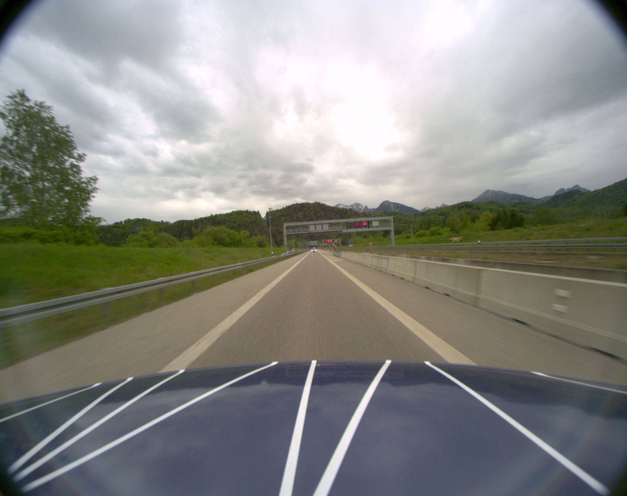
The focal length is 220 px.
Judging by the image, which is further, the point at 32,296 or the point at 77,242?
the point at 77,242

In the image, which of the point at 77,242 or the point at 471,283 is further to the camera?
the point at 77,242

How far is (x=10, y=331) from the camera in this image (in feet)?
11.7

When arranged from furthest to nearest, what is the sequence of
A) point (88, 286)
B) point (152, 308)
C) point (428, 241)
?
point (428, 241)
point (88, 286)
point (152, 308)

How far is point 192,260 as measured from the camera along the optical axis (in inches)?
747

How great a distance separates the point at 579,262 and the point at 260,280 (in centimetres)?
1201

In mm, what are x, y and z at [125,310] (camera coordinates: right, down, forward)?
(-6028, 1915, 7017)

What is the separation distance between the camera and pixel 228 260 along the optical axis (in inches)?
1020

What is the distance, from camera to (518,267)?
6917 mm

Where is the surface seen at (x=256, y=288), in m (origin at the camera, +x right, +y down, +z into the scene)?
(-2.56, 1.66, 9.62)

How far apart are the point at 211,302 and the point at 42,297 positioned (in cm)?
589

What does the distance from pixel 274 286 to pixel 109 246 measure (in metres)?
12.4

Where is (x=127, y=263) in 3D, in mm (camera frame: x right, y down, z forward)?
(-10882, 765, 12787)

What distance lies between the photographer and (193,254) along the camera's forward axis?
73.3 ft

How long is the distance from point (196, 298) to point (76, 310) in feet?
11.4

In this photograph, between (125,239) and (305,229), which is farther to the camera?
(305,229)

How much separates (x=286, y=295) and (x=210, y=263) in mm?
16093

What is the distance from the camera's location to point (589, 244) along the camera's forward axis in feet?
62.8

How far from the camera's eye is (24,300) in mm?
7085

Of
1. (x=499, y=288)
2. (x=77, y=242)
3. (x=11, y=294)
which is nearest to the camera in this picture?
(x=499, y=288)

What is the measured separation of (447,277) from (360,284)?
381cm

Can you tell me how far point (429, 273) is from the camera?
7509 millimetres

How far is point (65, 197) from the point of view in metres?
17.4
